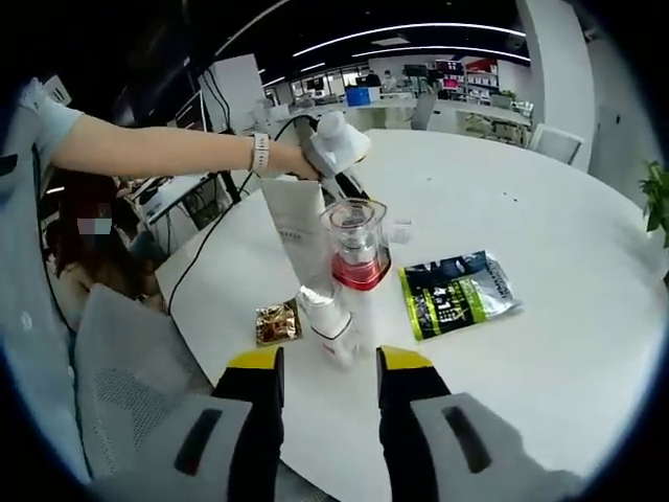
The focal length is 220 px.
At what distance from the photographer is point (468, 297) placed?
0.23 metres

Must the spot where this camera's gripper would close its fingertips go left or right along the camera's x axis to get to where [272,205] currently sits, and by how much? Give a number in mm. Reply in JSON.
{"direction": "left", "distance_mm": 58}

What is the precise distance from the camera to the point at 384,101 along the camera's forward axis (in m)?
2.34

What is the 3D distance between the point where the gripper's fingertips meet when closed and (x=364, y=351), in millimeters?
115

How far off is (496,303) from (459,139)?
2.670ft

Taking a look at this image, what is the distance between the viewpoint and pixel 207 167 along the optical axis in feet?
0.85

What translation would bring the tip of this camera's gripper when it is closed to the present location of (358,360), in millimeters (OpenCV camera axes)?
(16, 65, 91)

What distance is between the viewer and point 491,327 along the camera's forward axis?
0.20 metres

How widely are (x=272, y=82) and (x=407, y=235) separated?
5796 millimetres

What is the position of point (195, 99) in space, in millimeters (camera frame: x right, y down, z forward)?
(-390, -428, 425)

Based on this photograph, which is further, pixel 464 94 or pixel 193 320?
pixel 464 94

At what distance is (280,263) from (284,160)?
6.76 inches

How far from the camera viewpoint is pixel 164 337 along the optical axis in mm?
269

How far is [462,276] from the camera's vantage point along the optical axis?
261mm

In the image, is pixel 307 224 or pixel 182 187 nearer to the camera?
pixel 307 224

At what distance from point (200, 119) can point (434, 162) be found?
0.69 metres

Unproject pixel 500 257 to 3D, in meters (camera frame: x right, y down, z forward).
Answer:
(0.257, 0.012, 0.268)

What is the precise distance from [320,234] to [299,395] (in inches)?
6.90

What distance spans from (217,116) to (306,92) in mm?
2373

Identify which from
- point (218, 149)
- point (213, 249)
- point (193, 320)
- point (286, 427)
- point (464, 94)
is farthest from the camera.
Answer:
point (464, 94)

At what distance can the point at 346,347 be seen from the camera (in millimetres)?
177

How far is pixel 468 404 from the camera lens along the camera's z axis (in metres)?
0.05

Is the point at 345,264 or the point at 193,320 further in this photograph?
the point at 193,320

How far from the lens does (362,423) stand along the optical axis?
16.4cm

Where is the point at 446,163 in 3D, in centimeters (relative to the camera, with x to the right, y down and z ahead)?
(33.5, -25.5, 55.2)

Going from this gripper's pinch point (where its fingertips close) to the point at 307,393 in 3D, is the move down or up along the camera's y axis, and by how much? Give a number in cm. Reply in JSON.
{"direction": "down", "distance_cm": 9.8}

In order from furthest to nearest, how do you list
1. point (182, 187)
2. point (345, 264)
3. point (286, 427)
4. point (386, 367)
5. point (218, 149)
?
point (182, 187) → point (218, 149) → point (286, 427) → point (345, 264) → point (386, 367)
